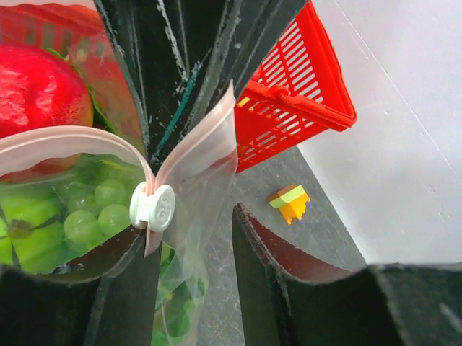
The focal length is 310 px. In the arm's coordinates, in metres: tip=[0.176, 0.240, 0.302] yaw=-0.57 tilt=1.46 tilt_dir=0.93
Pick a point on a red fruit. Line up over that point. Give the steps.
Red fruit: pixel (9, 91)
Going straight down, the gripper lands at: (71, 301)
Offset right in the image ≈ -0.092 m
Offset up in the image ≈ 0.044 m
Image right, in the arm's axes = (cos(yaw), sin(yaw)) = (cos(-0.57), sin(-0.57)) = (0.842, -0.540)
Image up, in the arm's axes = (-sin(yaw), cos(yaw)) = (0.540, 0.842)
Move = offset right · image right + offset up · image up = -0.092 · (0.842, -0.540) + 0.044 · (0.540, 0.842) = (-0.054, 0.087) m
Target = tip + move = (0.176, 0.240) + (-0.054, 0.087) = (0.122, 0.327) m
Distance to move = √((-0.054)² + 0.087²) = 0.102 m
Lined up to begin with (within 0.02 m)? 0.102 ≥ 0.02, so no
